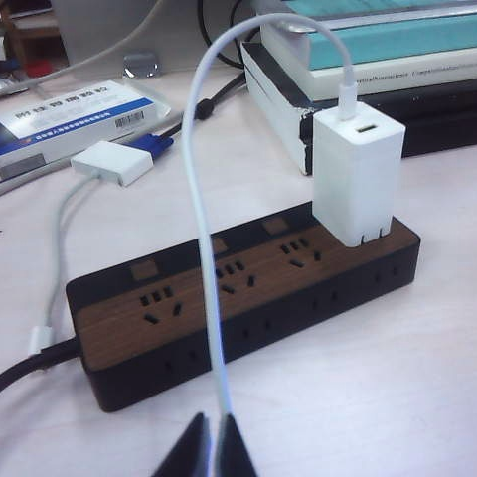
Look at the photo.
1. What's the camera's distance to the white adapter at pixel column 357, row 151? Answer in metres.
0.224
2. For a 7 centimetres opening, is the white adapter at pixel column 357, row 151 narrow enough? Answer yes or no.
Yes.
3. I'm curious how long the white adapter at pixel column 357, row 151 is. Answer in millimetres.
79
